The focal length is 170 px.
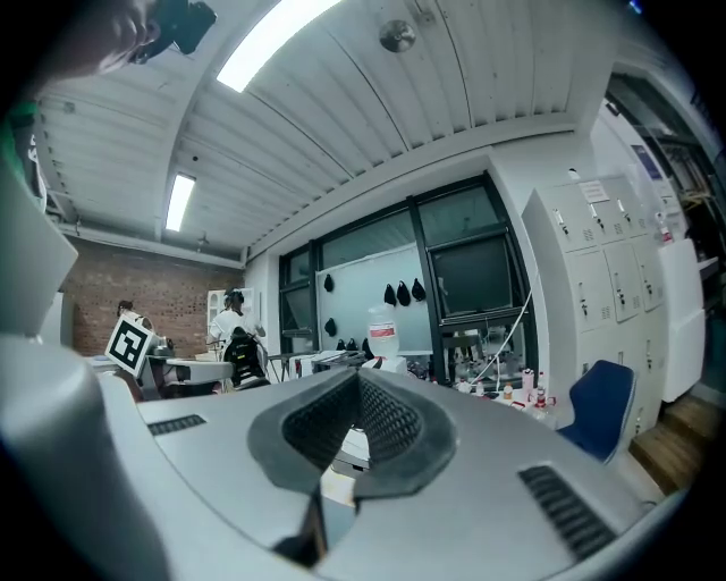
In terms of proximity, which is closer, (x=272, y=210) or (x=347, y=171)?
(x=347, y=171)

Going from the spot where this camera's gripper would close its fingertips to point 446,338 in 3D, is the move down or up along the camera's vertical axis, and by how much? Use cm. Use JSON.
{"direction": "down", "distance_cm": 49.3}

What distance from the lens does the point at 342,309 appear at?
2384 mm

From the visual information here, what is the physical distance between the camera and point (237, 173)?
1.538 metres

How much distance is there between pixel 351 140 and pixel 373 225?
3.743 ft

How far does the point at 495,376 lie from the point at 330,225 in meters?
2.836

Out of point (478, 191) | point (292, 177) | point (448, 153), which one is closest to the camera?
point (448, 153)

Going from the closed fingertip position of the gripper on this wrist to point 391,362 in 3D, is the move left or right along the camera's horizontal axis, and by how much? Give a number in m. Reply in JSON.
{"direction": "right", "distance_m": 0.262}

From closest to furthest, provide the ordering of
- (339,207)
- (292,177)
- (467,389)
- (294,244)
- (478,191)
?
(467,389), (478,191), (292,177), (339,207), (294,244)

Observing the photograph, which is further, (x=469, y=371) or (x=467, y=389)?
(x=469, y=371)

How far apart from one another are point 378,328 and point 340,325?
1088mm

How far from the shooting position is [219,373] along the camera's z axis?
0.183 metres

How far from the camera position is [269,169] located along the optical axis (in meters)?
1.625

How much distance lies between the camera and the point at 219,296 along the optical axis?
271.2 cm

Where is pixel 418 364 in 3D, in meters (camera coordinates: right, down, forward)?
(0.669, 0.916, 1.832)

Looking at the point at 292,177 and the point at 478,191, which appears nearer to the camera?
the point at 478,191

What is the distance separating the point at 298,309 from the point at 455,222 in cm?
273.5

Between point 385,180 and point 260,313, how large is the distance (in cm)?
304.9

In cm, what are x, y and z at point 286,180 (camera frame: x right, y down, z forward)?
(-92.2, -131.2, 185.0)

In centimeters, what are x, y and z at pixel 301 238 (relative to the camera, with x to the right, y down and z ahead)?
(-100.3, -79.9, 276.7)

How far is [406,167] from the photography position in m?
1.637

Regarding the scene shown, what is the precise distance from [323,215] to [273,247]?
4.276 ft

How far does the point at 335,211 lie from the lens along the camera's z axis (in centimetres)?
219.6

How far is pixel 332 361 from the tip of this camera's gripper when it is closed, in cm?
149.7

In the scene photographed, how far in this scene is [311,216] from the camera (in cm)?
237.5

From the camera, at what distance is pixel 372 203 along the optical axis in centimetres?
205.5

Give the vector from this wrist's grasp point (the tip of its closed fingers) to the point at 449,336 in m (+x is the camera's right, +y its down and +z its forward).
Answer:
(0.924, 0.466, 1.500)
